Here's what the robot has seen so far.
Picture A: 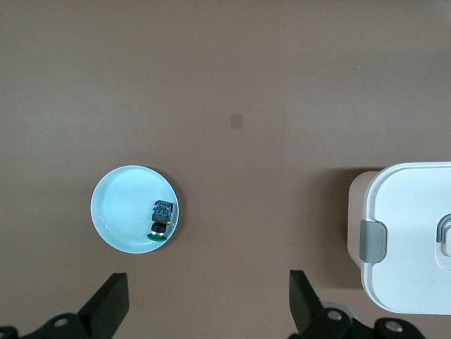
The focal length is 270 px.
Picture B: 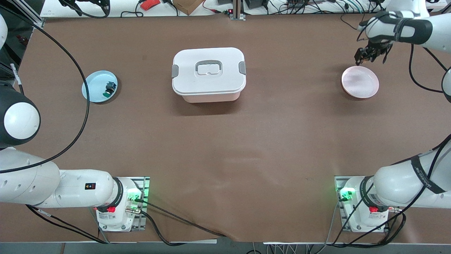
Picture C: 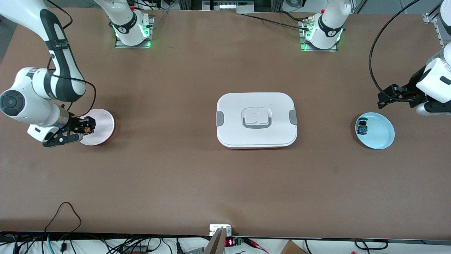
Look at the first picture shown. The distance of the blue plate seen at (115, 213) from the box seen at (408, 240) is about 53.9 cm.
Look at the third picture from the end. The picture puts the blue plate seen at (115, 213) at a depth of 57.9 cm.
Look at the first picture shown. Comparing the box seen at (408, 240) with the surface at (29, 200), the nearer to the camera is the box seen at (408, 240).
